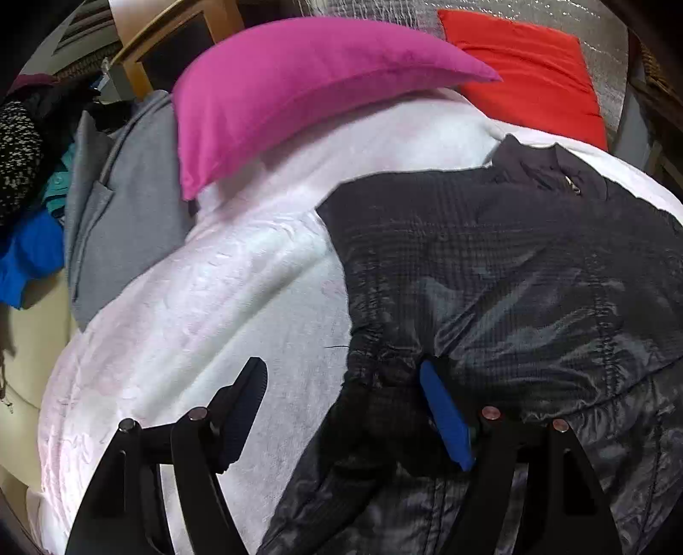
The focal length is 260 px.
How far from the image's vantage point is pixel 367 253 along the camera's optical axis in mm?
152

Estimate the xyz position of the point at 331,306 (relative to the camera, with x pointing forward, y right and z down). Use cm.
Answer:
(18.4, -0.7, 0.9)

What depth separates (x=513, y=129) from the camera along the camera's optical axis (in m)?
0.287

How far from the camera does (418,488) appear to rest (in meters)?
0.090

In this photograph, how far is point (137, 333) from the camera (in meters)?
0.216

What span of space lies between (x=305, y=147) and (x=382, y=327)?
256 millimetres

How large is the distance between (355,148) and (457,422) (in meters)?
0.293

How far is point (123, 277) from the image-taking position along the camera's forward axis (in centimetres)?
27.2

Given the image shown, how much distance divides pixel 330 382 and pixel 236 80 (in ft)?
0.851

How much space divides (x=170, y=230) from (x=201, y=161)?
155 mm

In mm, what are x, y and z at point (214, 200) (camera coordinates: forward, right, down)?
(325, -180, -132)

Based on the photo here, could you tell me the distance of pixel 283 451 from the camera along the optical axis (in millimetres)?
130

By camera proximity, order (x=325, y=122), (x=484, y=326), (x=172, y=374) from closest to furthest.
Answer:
(x=484, y=326), (x=172, y=374), (x=325, y=122)

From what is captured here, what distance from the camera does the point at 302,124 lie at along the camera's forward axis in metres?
0.229

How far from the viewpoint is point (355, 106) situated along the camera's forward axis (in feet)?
0.785

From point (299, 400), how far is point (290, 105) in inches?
9.40

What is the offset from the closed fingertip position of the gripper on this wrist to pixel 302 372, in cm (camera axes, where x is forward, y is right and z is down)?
(2.8, -2.4, 1.5)

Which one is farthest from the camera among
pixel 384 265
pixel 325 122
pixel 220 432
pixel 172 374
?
pixel 325 122

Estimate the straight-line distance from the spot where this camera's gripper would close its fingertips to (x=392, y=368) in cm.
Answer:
2.8

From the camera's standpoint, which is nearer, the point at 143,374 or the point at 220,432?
the point at 220,432

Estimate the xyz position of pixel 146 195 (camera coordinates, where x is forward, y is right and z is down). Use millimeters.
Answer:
(279, -280, -140)

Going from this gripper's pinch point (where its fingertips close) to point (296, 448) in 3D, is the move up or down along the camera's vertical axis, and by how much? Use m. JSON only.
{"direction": "down", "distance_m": 0.055}

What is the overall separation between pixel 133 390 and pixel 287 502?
0.601ft

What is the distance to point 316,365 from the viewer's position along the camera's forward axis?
16.0 cm

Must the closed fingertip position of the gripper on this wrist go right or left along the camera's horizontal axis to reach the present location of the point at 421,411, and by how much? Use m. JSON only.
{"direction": "right", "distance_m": 0.036}

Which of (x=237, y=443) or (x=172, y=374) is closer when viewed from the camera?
(x=237, y=443)
